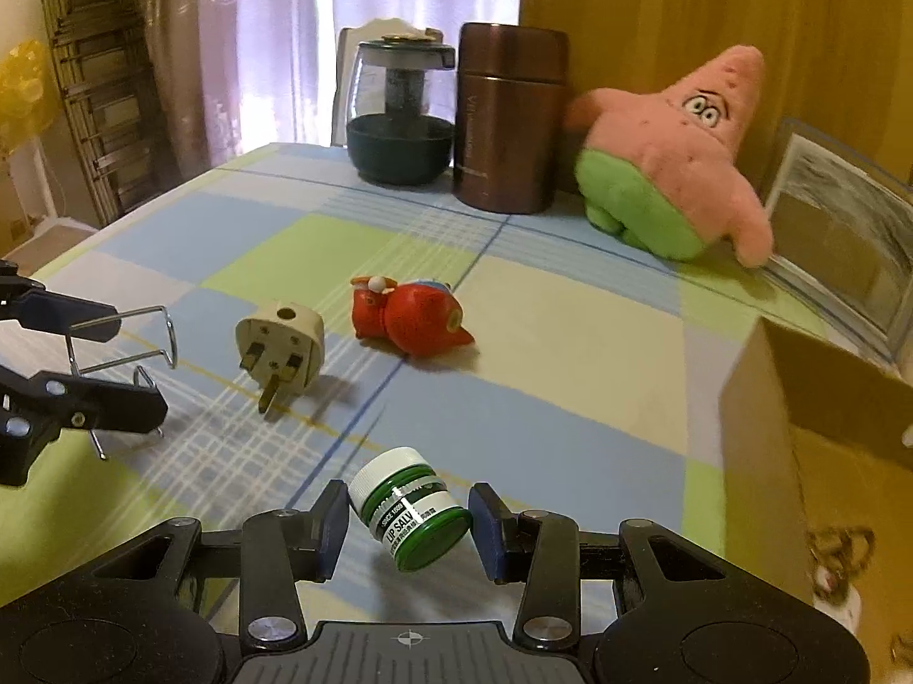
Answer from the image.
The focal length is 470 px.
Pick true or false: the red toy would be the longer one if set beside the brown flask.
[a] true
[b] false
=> [b]
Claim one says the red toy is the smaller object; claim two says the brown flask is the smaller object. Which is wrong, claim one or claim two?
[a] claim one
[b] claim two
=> [b]
